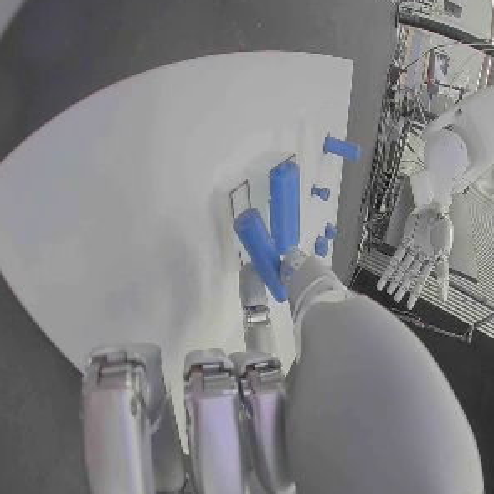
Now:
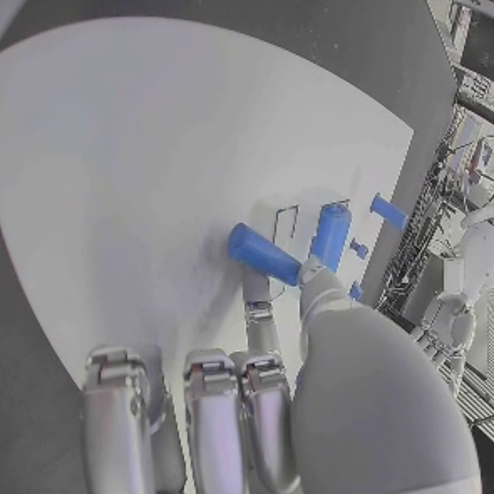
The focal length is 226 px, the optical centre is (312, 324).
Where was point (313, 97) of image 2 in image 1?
[248, 78]
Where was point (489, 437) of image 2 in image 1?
[491, 337]
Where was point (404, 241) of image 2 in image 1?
[373, 172]
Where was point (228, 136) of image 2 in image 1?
[183, 143]
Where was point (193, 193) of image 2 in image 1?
[166, 200]
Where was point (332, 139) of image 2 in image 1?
[273, 106]
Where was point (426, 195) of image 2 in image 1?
[386, 120]
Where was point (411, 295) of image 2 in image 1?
[390, 221]
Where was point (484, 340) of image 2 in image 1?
[469, 244]
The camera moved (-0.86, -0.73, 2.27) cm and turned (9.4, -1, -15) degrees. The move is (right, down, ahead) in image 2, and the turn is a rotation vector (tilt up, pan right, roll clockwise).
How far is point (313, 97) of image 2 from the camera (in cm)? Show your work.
Match in image 1: (248, 78)
Lens distortion: too large to triangulate
Estimated depth ≈ 10.9 cm
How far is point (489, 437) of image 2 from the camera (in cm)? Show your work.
Match in image 1: (491, 337)
Lens distortion: too large to triangulate
Estimated depth ≈ 108.2 cm
